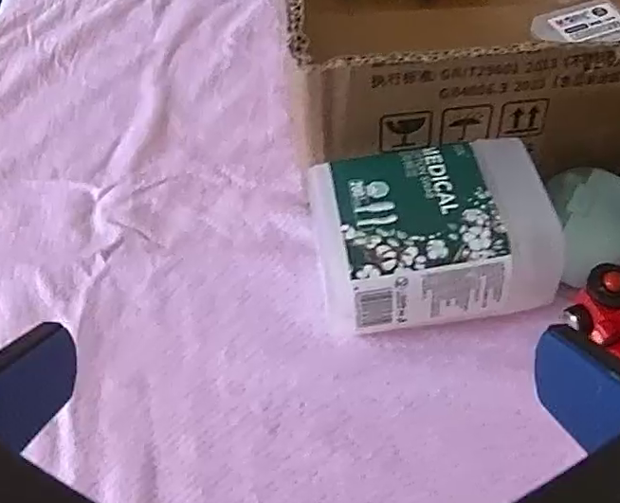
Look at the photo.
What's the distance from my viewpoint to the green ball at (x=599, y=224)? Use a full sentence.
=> In camera coordinates, the green ball at (x=599, y=224) has a depth of 0.259 m.
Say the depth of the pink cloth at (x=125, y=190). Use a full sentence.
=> Measured from the camera, the pink cloth at (x=125, y=190) is 0.306 m away.
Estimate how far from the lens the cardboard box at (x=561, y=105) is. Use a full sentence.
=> Relative to the camera, the cardboard box at (x=561, y=105) sits at a depth of 0.263 m.
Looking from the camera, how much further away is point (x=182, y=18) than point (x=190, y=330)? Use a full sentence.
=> Along the depth axis, point (x=182, y=18) lies beyond point (x=190, y=330) by 0.136 m.
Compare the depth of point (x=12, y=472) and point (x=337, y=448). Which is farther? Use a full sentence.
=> Of point (x=12, y=472) and point (x=337, y=448), the one sitting further away is point (x=337, y=448).
